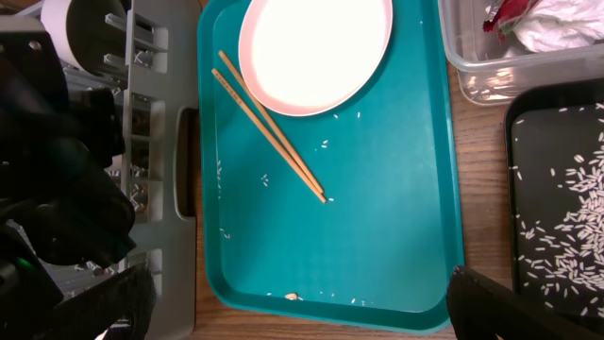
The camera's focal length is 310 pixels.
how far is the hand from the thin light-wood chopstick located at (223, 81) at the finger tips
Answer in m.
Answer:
The separation between the fingertips and the thin light-wood chopstick located at (223, 81) measures 0.365 m.
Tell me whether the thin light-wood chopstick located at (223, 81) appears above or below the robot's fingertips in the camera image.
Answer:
In the camera image, the thin light-wood chopstick located at (223, 81) is above the robot's fingertips.
